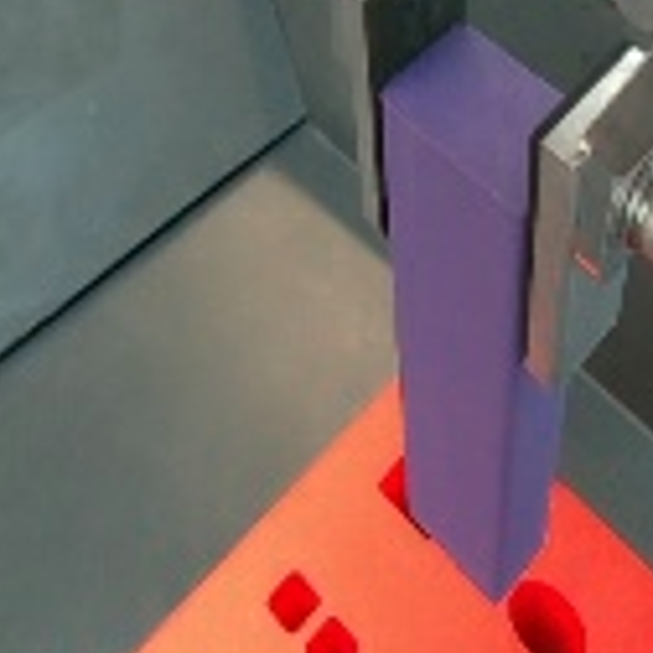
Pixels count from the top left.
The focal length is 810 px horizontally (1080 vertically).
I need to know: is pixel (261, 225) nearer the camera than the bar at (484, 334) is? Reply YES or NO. NO
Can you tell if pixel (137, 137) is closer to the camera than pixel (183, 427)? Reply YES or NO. NO
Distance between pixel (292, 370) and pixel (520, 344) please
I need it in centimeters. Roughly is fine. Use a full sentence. The Euclidean distance from pixel (292, 370) to pixel (520, 344) measures 35 centimeters.
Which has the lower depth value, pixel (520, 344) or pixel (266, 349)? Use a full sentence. Of pixel (520, 344) and pixel (266, 349), the camera is closer to pixel (520, 344).
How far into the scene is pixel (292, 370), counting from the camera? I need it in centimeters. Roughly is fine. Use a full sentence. Looking through the camera, pixel (292, 370) is about 48 centimeters away.
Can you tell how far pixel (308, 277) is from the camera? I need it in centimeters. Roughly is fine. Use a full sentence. In camera coordinates, pixel (308, 277) has a depth of 52 centimeters.
